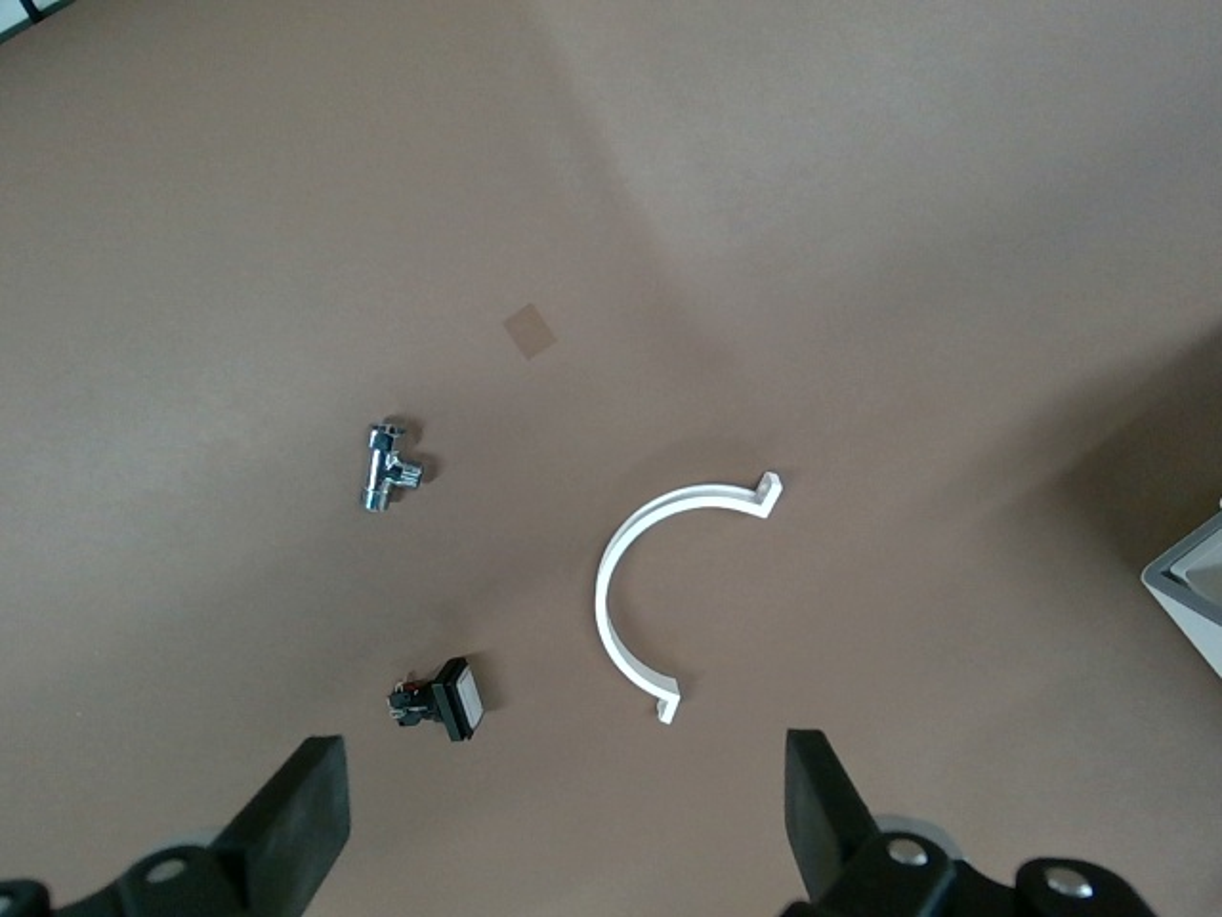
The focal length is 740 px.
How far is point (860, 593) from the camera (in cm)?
54.2
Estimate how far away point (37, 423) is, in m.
0.488
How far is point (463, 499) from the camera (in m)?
0.512
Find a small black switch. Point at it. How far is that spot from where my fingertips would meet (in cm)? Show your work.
Where the fingertips would meet: at (570, 746), depth ≈ 16.4 cm
Small black switch: at (438, 700), depth ≈ 51.7 cm
Forward = object depth − fingertip depth = 51.7 − 16.4 = 35.3 cm
Right of the fingertips ≈ -11.5 cm
Down from the fingertips ≈ 10.1 cm
Distance = √(forward² + right² + down²) = √(35.3² + (-11.5)² + 10.1²) = 38.5 cm
